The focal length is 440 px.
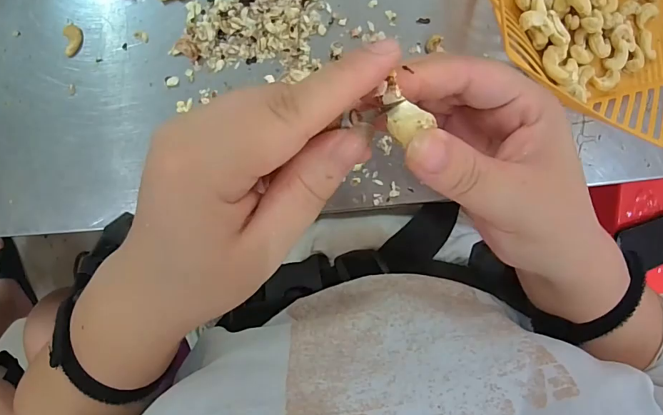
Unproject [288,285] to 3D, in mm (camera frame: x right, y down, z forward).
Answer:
(-27, 49, 275)

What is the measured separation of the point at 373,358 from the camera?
0.182 metres

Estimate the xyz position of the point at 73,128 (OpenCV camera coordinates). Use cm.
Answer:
(-19.5, -5.8, 28.7)

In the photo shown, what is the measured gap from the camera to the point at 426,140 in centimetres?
13.1

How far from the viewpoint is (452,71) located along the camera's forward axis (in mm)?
145

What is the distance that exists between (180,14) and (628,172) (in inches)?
14.62

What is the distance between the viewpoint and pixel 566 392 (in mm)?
143

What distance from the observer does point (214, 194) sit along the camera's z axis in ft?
0.426

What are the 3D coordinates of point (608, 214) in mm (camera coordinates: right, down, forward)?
(400, 13, 544)

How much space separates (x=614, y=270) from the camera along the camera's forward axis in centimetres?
18.1

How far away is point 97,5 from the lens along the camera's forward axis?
0.272m

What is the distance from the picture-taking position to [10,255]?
3.177ft

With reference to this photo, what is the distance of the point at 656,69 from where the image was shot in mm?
283
